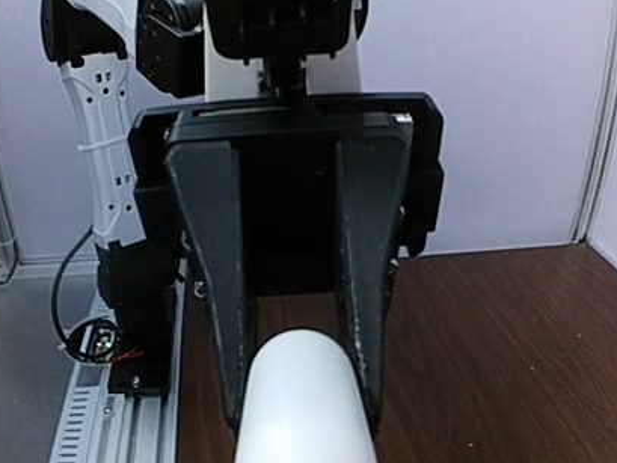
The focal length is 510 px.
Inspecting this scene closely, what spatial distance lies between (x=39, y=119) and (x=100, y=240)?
285 millimetres

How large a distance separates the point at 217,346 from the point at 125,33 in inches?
10.76

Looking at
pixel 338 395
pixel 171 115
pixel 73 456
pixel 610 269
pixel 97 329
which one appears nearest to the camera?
pixel 338 395

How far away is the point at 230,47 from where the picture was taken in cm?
12.4

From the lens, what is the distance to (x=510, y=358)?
0.579 meters

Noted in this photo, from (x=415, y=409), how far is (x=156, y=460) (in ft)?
0.883

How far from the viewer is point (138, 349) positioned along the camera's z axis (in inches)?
22.16

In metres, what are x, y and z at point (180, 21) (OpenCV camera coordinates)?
(-0.065, -0.108, 0.242)

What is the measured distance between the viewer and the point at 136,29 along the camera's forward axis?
0.278 m

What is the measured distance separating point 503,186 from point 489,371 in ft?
1.262

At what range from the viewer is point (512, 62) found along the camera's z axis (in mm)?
733

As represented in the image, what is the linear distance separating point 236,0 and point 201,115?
0.161 feet

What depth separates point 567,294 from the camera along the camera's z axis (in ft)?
2.302

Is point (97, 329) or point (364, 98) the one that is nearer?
point (364, 98)

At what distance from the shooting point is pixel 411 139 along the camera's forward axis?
15.3 centimetres

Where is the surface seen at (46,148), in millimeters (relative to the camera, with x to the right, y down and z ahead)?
(-381, -125, 674)

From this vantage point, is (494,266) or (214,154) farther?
(494,266)

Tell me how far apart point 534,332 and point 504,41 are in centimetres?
43.6

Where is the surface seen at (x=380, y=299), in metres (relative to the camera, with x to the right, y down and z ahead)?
(0.017, 0.016, 0.117)

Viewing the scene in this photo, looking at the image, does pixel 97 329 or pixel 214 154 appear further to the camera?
pixel 97 329

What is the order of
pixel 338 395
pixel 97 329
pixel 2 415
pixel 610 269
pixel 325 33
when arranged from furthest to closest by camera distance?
pixel 610 269, pixel 97 329, pixel 2 415, pixel 325 33, pixel 338 395

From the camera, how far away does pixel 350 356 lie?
11.2cm

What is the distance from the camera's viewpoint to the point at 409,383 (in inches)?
21.35
